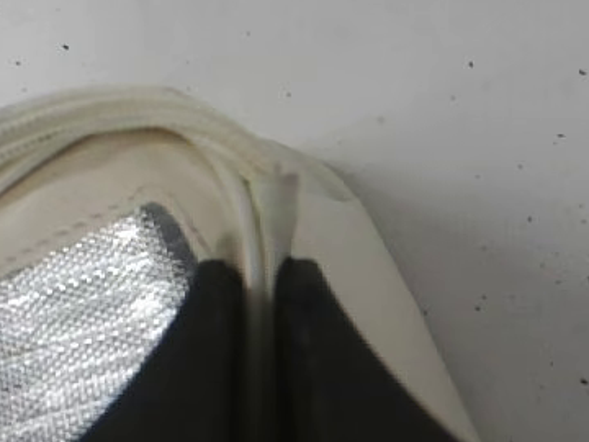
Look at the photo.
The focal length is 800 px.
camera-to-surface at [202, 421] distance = 7.9 centimetres.
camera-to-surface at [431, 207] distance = 22.3 centimetres.
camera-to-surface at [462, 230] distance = 22.0 centimetres.
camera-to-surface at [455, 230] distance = 22.1 centimetres.
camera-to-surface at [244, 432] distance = 10.1 centimetres.
